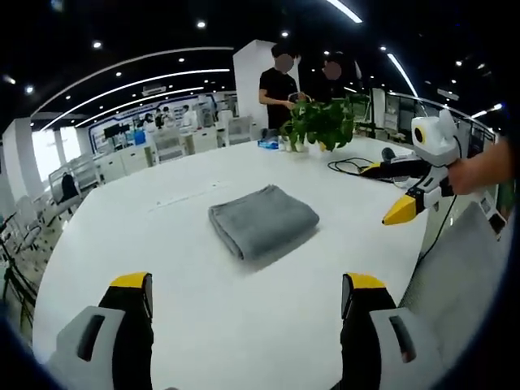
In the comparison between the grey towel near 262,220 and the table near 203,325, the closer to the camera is the table.
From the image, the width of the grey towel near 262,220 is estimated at 19.6 cm.
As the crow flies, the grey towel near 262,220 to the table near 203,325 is 21.7 cm.
